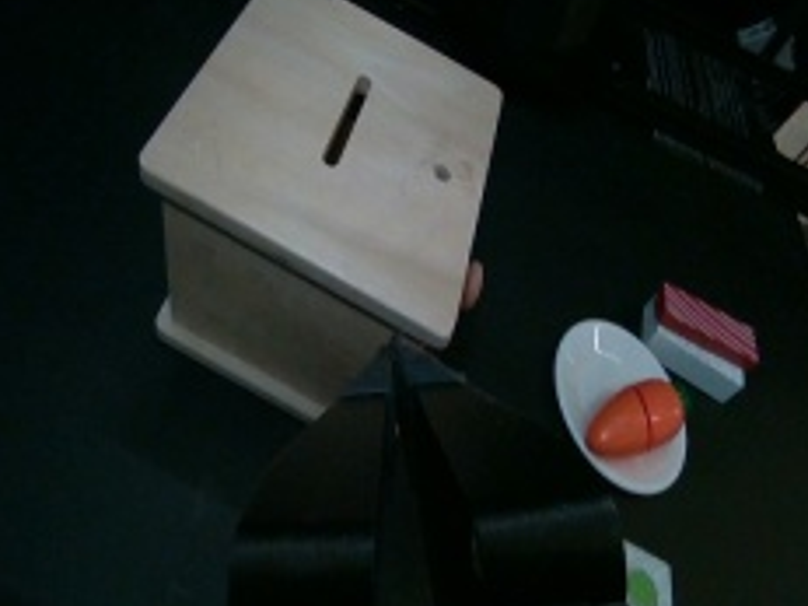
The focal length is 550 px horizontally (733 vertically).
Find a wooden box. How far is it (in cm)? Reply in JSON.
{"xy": [320, 180], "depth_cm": 25.5}
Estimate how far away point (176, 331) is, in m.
0.308
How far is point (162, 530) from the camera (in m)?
0.271
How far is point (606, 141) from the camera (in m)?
0.519
